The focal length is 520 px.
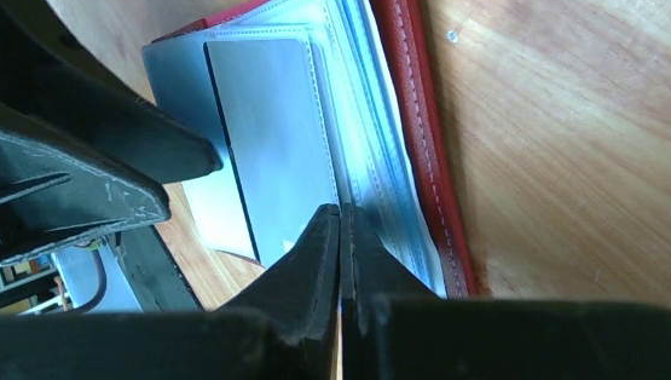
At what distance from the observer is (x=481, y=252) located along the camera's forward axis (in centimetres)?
13.1

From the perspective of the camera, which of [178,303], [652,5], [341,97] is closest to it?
[652,5]

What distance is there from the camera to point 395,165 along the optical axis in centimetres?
13.1

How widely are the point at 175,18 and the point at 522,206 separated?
0.18m

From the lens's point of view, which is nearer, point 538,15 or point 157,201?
point 538,15

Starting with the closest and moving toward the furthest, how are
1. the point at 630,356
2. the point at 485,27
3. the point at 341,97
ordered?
1. the point at 630,356
2. the point at 485,27
3. the point at 341,97

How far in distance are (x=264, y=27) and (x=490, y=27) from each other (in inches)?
2.61

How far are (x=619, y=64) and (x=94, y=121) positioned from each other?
18.4cm

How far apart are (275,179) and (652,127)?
0.11 metres

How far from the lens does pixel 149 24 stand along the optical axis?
0.26 meters

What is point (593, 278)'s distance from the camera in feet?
0.36

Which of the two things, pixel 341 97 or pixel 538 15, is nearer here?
pixel 538 15

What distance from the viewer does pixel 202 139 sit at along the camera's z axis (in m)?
0.20

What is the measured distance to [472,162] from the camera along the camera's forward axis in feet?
0.41

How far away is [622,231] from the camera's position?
3.93 inches

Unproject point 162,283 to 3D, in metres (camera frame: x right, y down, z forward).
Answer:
(-0.127, 0.068, 0.387)

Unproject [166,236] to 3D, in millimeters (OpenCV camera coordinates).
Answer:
(-113, 31, 349)

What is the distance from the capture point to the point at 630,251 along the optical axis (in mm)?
100

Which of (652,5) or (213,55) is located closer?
(652,5)

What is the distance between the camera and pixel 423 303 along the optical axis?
0.115 ft

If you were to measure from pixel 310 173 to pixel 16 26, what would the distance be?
0.13 metres

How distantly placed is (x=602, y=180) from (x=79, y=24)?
0.37 metres

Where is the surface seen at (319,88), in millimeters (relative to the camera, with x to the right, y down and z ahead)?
(-4, -27, 138)
